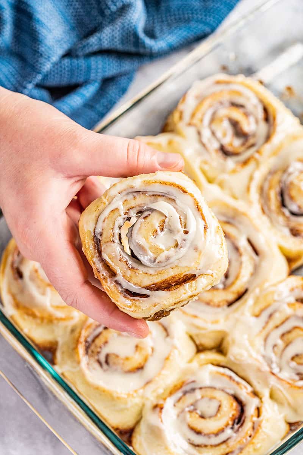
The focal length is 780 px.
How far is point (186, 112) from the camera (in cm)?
47.9
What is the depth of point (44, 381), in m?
0.43
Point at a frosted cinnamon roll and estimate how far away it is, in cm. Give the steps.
Location: (239, 273)
Opposite edges: (210, 348), (248, 207)
Apparent size = √((248 - 210)² + (348 - 207)²) = 146 px
Physical size ≈ 8.3 cm
Distance from the camera = focal length · physical size / apparent size = 780 · 8.3 / 146 = 44.3 cm
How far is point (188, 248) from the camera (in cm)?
35.9
